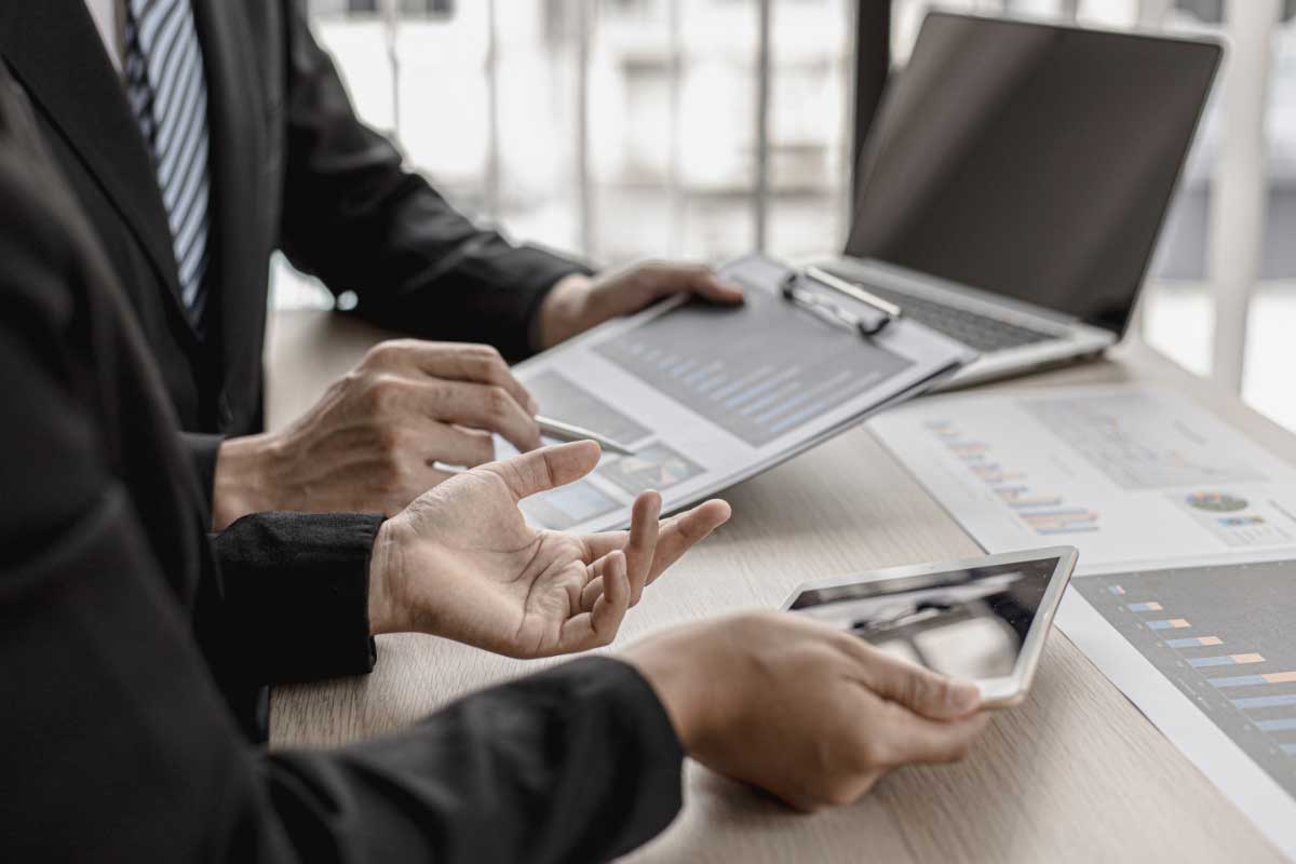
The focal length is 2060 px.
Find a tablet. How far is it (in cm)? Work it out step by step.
Pixel: (954, 615)
Edges: (783, 606), (1050, 619)
Span in pixels = sqrt((1050 - 783)**2 + (619 - 606)**2) = 267 px
Actual span ~ 12.7 cm
Distance from the camera = focal length * actual span / span in pixels = 2060 * 12.7 / 267 = 98.0 cm
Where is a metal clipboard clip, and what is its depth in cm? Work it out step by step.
Pixel: (836, 310)
Edges: (783, 280), (893, 320)
Span in pixels = sqrt((893 - 783)**2 + (320 - 280)**2) = 117 px
Actual span ~ 7.2 cm
Distance from the camera = focal length * actual span / span in pixels = 2060 * 7.2 / 117 = 126.8 cm
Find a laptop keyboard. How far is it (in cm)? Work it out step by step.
Pixel: (961, 323)
Edges: (866, 289), (1054, 337)
Span in pixels = sqrt((1054 - 866)**2 + (337 - 289)**2) = 194 px
Actual span ~ 13.3 cm
Distance from the camera = focal length * actual span / span in pixels = 2060 * 13.3 / 194 = 141.2 cm
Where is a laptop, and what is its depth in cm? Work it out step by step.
Pixel: (1022, 184)
Edges: (916, 316), (1138, 37)
Span in pixels = sqrt((1138 - 916)**2 + (316 - 37)**2) = 357 px
Actual span ~ 24.8 cm
Distance from the camera = focal length * actual span / span in pixels = 2060 * 24.8 / 357 = 143.1 cm
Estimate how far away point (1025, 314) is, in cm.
143.6
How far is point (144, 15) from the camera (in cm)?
133.1
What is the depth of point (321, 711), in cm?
98.5
